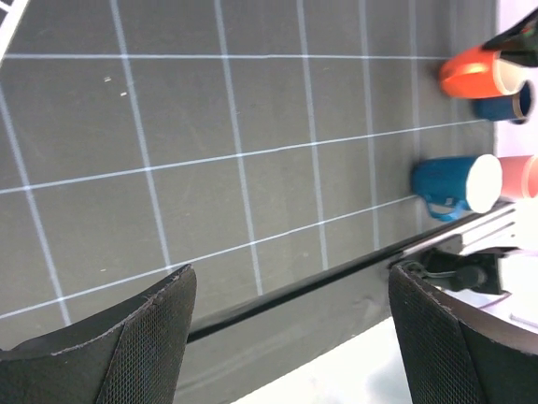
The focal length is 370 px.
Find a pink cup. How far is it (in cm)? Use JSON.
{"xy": [523, 177], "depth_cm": 61.3}
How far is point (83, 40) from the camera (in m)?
0.329
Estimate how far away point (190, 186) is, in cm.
40.4
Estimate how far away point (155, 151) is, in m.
0.378
